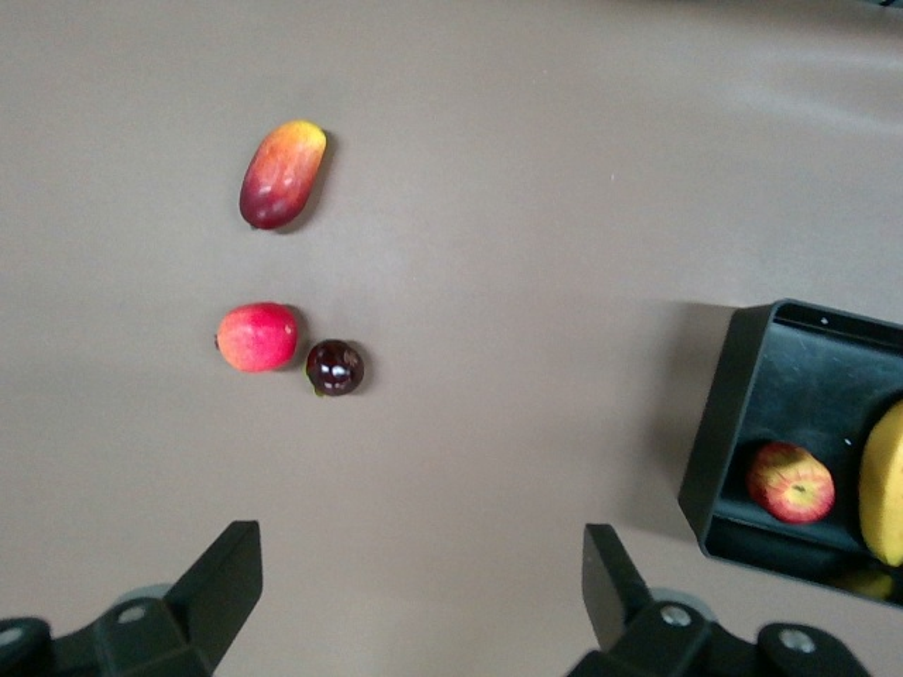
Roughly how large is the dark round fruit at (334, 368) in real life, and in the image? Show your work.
Real size: about 5.7 cm
Endpoints: (306, 368), (363, 368)
Size in pixels = 363 - 306 = 57 px
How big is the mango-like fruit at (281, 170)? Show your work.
Real size: about 11.4 cm
Endpoints: (262, 229), (299, 120)
Size in pixels = sqrt((299 - 262)^2 + (229 - 120)^2) = 115 px
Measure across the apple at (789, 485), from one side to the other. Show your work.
Real size: about 6.7 cm
Endpoints: (769, 511), (813, 456)
Size in pixels = sqrt((813 - 769)^2 + (511 - 456)^2) = 70 px
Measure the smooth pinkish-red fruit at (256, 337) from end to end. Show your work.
Real size: about 8.0 cm
Endpoints: (216, 337), (298, 337)
Size in pixels = 298 - 216 = 82 px
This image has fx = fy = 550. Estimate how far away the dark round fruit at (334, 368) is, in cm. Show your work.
Depth = focal length * real size / size in pixels = 550 * 5.7 / 57 = 55.0 cm
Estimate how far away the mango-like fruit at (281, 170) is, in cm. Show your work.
Depth = focal length * real size / size in pixels = 550 * 11.4 / 115 = 54.5 cm
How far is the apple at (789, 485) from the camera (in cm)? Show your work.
Depth = focal length * real size / size in pixels = 550 * 6.7 / 70 = 52.6 cm
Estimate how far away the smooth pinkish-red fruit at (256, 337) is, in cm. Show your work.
Depth = focal length * real size / size in pixels = 550 * 8.0 / 82 = 53.7 cm
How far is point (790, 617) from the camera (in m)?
0.59
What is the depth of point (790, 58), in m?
0.54
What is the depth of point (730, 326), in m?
0.57
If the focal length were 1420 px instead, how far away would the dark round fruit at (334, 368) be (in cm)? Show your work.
Depth = focal length * real size / size in pixels = 1420 * 5.7 / 57 = 142.0 cm
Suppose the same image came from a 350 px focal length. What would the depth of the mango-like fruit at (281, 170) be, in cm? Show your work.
Depth = focal length * real size / size in pixels = 350 * 11.4 / 115 = 34.7 cm
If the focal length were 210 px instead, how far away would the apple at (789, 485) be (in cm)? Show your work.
Depth = focal length * real size / size in pixels = 210 * 6.7 / 70 = 20.1 cm
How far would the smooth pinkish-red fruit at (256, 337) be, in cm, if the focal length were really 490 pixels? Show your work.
Depth = focal length * real size / size in pixels = 490 * 8.0 / 82 = 47.8 cm
